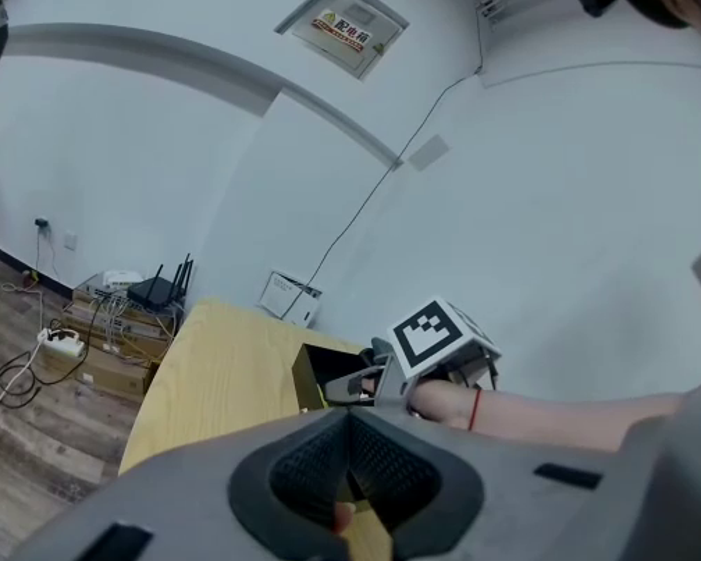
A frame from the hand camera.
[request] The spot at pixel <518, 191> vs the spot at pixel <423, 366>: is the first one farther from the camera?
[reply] Yes
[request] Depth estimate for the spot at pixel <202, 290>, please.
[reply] I'd say 35.5 in.
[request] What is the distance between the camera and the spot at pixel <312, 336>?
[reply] 19.0 in from the camera.
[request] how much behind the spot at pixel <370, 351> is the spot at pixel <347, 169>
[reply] That's about 22.4 in.
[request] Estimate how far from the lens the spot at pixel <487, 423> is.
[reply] The depth is 4.9 in.
